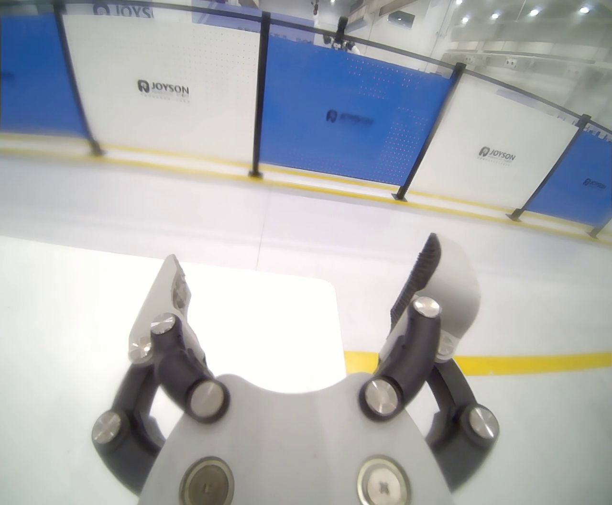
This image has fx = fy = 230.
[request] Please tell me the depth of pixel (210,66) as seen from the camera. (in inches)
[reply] About 63.6 inches.
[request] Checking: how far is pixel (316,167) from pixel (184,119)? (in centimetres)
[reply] roughly 116.8 centimetres
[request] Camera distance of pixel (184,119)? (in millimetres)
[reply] Around 1840 millimetres.
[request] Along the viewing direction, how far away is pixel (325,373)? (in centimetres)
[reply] Estimated at 35.4 centimetres.
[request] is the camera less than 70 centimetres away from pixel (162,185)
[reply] No.
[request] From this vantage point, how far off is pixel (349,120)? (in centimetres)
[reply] Roughly 187.9 centimetres from the viewpoint.
